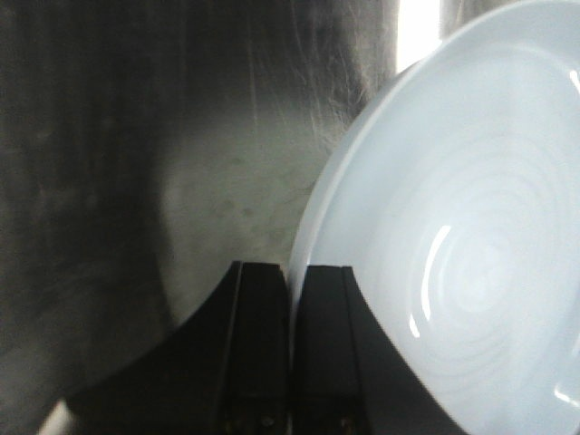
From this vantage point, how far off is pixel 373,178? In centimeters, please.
Approx. 13.5 cm

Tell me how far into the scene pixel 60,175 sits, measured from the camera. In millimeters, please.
Approx. 167 mm

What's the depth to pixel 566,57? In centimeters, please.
Approx. 14.5 cm

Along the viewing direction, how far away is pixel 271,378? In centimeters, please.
Approx. 7.7 cm

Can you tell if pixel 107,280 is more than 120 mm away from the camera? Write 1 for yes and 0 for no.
1

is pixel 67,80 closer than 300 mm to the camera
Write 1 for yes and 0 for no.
1

